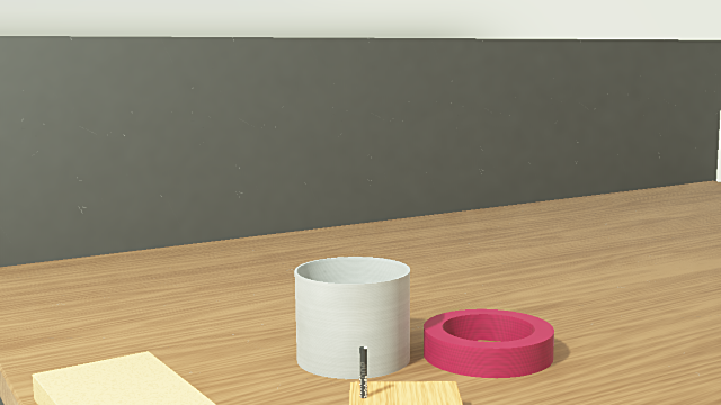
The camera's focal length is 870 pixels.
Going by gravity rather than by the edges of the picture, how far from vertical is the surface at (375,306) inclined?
0 deg
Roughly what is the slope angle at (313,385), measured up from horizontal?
0 deg
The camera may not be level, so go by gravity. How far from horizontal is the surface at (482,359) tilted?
90 deg
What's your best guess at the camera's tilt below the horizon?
9 deg
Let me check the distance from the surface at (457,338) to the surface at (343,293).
4 inches
